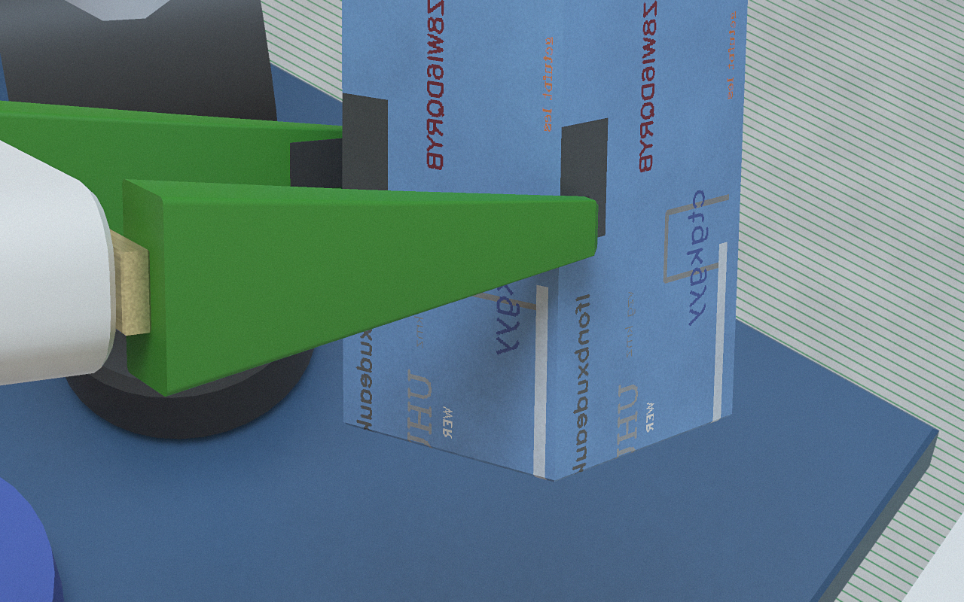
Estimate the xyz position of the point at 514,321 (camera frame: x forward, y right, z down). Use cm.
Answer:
(54.1, 0.7, 0.5)

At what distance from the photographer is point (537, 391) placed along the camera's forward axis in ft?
1.772

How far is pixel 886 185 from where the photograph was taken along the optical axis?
2.133 meters

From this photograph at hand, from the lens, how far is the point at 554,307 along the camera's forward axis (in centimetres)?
53.2

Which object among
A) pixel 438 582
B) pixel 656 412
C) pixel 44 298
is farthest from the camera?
pixel 438 582

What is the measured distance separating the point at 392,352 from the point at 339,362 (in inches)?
12.92

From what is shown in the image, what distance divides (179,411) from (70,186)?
394mm

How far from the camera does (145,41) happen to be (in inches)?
28.86

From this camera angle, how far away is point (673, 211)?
56.0 cm

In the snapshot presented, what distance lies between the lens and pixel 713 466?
867mm

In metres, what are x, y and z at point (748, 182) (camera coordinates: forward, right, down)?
(2.135, 0.239, -0.106)

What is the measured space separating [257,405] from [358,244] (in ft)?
1.289

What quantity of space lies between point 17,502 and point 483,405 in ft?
1.070

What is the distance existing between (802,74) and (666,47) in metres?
1.690

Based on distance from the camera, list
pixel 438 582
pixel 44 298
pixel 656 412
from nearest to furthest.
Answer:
pixel 44 298 < pixel 656 412 < pixel 438 582

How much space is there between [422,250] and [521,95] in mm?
52

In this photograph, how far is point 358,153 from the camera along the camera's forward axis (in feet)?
1.849

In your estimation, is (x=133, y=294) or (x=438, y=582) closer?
(x=133, y=294)

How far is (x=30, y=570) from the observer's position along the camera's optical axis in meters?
0.815

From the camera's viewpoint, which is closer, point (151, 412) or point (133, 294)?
point (133, 294)

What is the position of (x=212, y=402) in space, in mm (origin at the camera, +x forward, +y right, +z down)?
(855, -97, 37)

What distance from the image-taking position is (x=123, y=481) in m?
0.864
